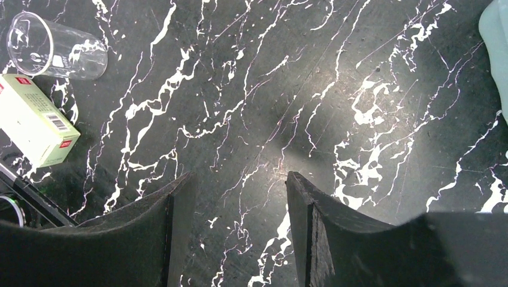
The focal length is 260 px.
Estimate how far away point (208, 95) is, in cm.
27.6
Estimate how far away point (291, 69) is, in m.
0.249
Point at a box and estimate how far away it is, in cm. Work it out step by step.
Location: (38, 128)
Edge pixels: (10, 137), (50, 101)
Apparent span = sqrt((50 - 10)^2 + (137 - 101)^2) = 54 px
Actual span ≈ 6.4 cm
Distance from the camera = focal length * actual span / apparent span = 260 * 6.4 / 54 = 30.8 cm
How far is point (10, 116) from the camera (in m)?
0.313
